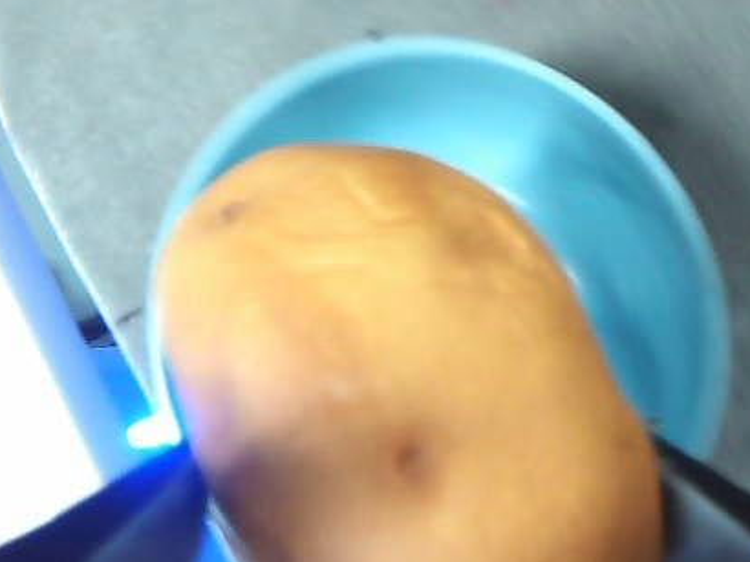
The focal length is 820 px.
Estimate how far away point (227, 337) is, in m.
0.095
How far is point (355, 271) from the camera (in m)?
0.094
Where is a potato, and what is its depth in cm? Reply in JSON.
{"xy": [412, 423], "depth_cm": 8.7}
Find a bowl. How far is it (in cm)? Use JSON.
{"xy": [641, 246], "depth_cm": 20.6}
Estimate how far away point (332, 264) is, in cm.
9.5
